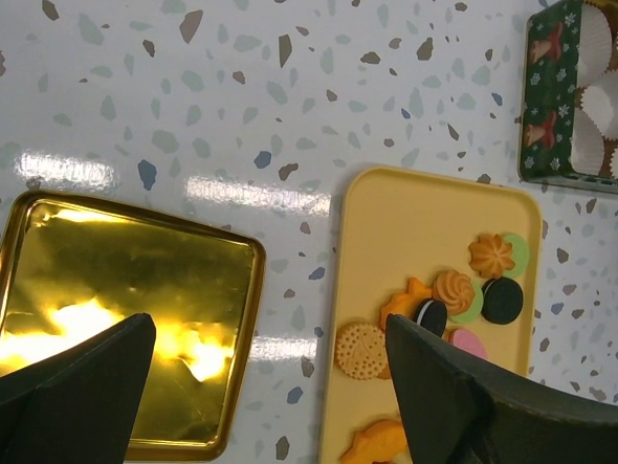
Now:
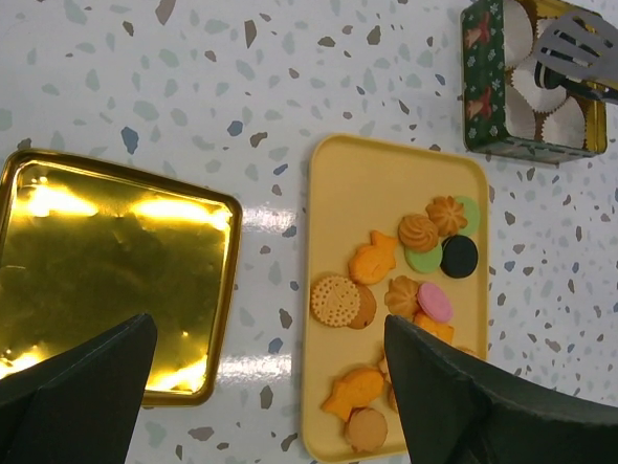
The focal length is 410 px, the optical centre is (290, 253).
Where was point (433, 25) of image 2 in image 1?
[494, 35]
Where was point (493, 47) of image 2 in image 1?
[564, 66]
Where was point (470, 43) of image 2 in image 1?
[536, 57]
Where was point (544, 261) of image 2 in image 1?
[596, 302]
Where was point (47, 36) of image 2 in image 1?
[60, 59]
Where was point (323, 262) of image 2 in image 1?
[351, 306]
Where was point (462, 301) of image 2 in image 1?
[500, 348]
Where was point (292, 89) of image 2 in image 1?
[329, 114]
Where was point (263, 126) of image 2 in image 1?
[294, 156]
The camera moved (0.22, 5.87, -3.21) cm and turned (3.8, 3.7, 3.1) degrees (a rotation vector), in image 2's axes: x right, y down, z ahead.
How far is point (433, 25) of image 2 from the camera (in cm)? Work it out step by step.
Match in image 1: (494, 35)
Lens distortion: small
With the camera's turn undone = (494, 35) rotated by (-3.8, -3.7, -3.1) degrees = (446, 65)
Disparity in y = 65 - 25 = 40 px
Pixels from centre = 65 - 253 = -188 px
Depth = (focal length · move down - pixels from centre · move ahead) / disparity = (410 · 5.87 - (-188) · (-3.21)) / 40 = (2406.7 - 603.48) / 40 = 1803.22 / 40 = 45.1 cm
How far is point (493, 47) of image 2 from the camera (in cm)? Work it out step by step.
Match in image 1: (564, 66)
Lens distortion: small
With the camera's turn undone = (564, 66) rotated by (-3.8, -3.7, -3.1) degrees = (511, 92)
Disparity in y = 92 - 47 = 45 px
Pixels from centre = 92 - 253 = -161 px
Depth = (focal length · move down - pixels from centre · move ahead) / disparity = (410 · 5.87 - (-161) · (-3.21)) / 45 = (2406.7 - 516.81) / 45 = 1889.89 / 45 = 42.0 cm
